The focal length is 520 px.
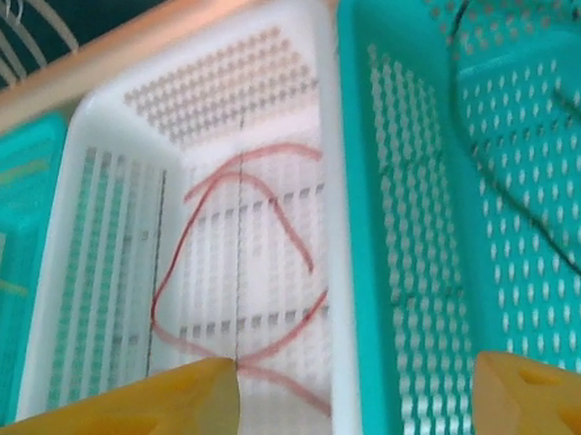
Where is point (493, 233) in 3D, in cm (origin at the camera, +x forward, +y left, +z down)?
(32.9, -13.3, 1.1)

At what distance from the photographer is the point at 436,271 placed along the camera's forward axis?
0.992 ft

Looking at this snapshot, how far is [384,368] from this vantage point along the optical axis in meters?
0.243

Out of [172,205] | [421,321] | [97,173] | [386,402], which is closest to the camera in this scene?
[386,402]

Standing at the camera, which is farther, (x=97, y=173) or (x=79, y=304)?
(x=97, y=173)

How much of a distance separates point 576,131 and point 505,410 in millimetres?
298

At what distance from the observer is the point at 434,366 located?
0.274m

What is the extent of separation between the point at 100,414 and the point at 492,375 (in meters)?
0.058

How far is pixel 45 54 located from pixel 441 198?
390 millimetres

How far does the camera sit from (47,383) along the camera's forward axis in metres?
0.395

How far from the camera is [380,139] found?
298 millimetres

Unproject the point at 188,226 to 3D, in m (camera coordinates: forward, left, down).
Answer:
(0.489, 0.093, 0.007)

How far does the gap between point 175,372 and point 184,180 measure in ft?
1.430

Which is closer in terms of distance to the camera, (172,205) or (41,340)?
(41,340)

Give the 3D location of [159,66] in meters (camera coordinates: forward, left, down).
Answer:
(0.422, 0.105, -0.122)

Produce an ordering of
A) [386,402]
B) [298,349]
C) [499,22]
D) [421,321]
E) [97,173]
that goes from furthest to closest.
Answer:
[97,173]
[298,349]
[499,22]
[421,321]
[386,402]

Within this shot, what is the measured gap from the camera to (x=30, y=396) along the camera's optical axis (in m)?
0.387

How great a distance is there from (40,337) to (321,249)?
8.52 inches

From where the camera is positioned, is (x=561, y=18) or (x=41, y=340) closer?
(x=561, y=18)

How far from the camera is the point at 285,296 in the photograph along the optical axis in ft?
1.340

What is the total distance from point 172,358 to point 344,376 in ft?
0.790

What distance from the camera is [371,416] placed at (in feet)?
0.781

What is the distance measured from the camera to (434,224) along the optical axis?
0.318 metres
